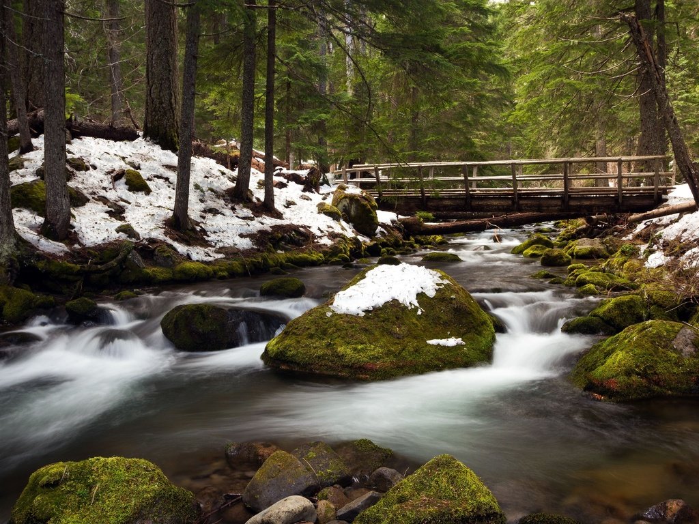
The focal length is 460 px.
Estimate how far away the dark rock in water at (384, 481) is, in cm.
328.9
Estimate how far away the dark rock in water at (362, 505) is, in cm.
281.8
